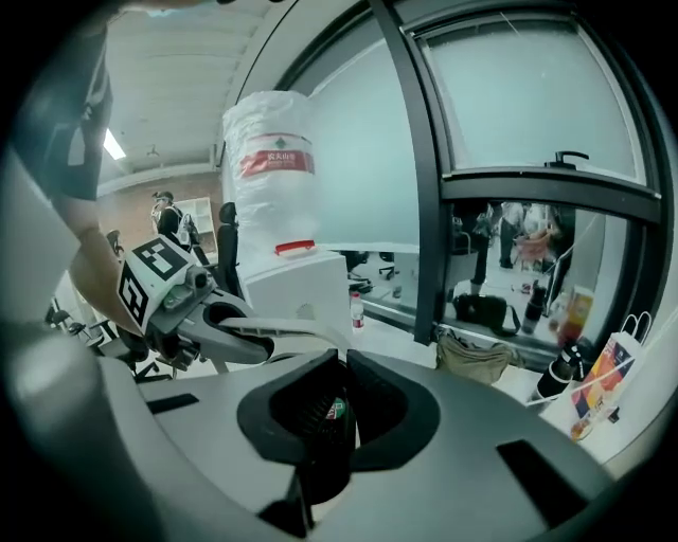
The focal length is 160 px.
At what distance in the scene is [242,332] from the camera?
15.2cm

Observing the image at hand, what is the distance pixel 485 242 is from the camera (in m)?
0.525

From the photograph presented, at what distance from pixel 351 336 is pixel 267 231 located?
428 millimetres

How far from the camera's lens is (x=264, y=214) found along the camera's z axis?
362 millimetres

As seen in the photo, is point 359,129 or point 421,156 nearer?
point 421,156

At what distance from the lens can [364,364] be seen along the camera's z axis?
0.089m

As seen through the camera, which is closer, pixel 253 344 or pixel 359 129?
pixel 253 344

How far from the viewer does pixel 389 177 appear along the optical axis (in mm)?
666

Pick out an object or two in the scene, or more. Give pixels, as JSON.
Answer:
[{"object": "container", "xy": [336, 410]}]

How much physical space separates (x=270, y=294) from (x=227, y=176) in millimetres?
2832

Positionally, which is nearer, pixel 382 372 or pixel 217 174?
pixel 382 372

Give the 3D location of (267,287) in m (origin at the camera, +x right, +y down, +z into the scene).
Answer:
(-0.166, 0.032, 0.335)

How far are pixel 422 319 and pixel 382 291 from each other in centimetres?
55.0

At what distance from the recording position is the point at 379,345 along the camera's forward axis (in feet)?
2.314

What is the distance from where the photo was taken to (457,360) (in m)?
0.417

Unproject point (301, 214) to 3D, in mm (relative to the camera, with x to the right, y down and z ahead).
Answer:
(-105, -150, 389)

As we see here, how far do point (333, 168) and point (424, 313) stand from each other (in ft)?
3.096

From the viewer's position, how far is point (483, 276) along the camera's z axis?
582 millimetres
